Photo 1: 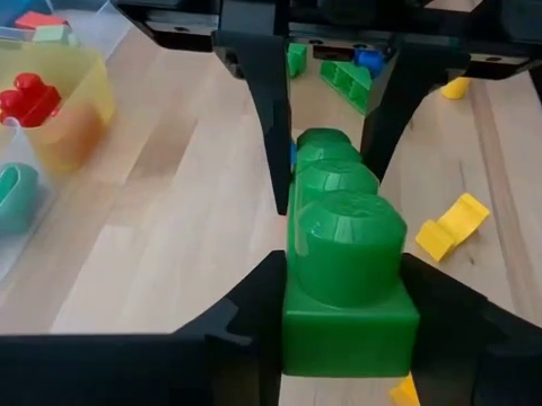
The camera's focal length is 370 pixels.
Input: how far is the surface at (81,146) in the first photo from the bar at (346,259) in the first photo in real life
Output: 388 mm
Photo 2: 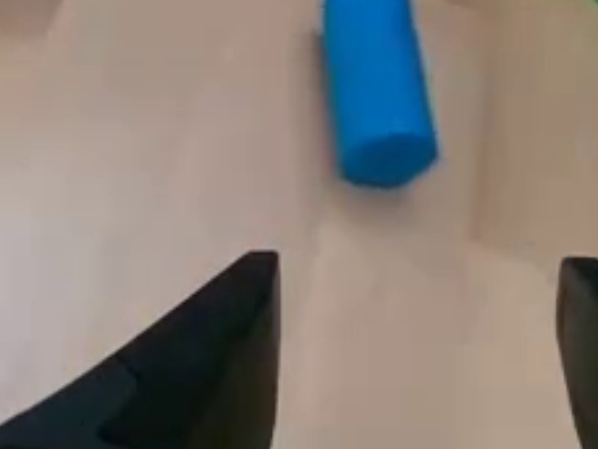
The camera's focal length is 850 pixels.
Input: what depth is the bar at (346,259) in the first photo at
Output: 77 mm
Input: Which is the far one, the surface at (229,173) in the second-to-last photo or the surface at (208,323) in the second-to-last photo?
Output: the surface at (229,173) in the second-to-last photo
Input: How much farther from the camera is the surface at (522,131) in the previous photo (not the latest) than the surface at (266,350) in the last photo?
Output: 322 mm
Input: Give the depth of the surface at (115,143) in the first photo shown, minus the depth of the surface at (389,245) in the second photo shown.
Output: 165 mm
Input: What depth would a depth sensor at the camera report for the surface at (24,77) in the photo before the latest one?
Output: 426 mm
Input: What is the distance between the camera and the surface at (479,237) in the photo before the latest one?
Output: 334 mm
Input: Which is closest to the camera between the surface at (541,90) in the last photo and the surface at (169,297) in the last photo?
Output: the surface at (169,297) in the last photo
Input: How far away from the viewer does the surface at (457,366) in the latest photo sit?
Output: 243 mm
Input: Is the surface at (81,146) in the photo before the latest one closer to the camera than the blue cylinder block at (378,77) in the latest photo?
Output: no
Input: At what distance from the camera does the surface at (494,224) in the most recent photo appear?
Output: 270 mm
